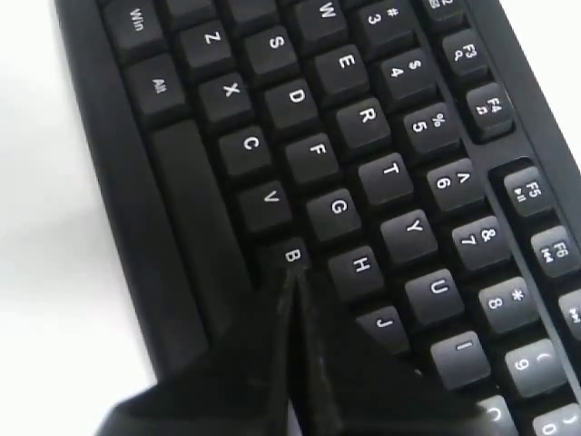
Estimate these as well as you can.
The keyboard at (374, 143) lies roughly 6 centimetres from the fingertips.
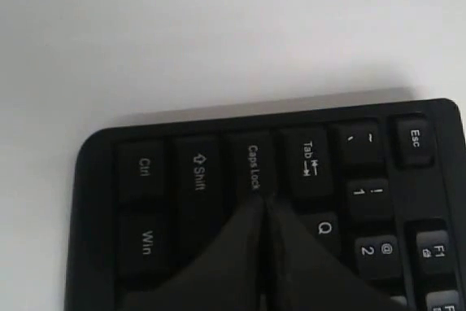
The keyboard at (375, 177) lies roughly 5 centimetres from the fingertips.
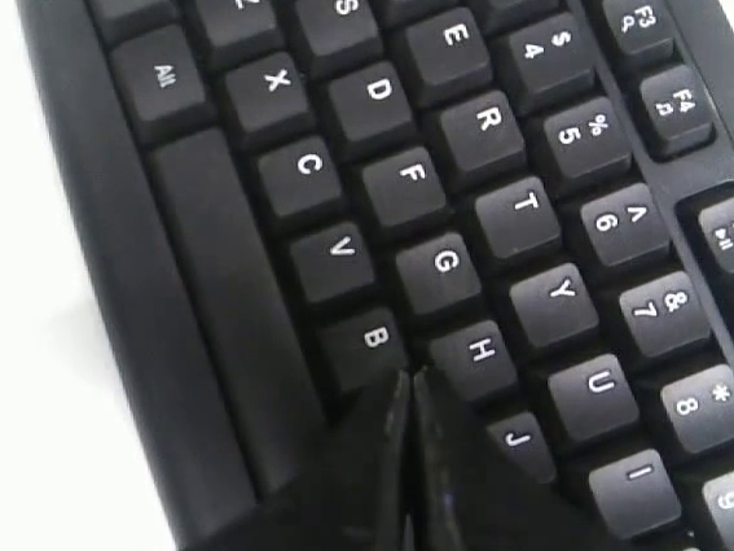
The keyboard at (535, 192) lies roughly 6 centimetres from the fingertips.
